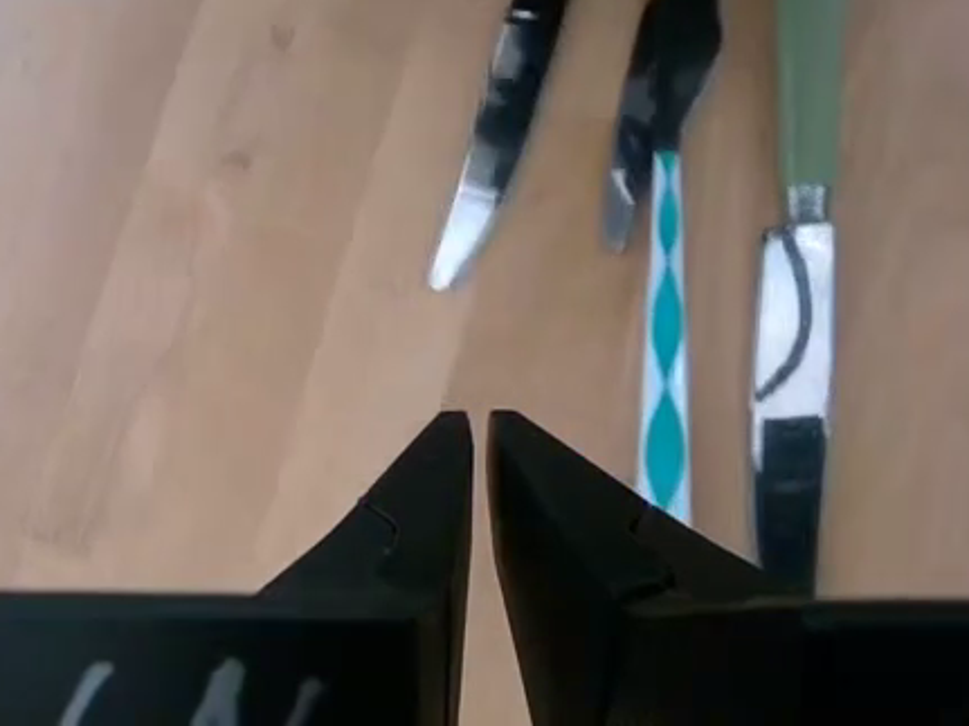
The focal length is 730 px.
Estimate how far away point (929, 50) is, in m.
0.192
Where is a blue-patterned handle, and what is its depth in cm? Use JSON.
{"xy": [666, 320], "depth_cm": 19.9}
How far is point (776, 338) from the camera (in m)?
0.188
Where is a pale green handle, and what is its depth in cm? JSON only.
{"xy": [812, 149], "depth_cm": 19.4}
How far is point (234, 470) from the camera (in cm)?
23.6
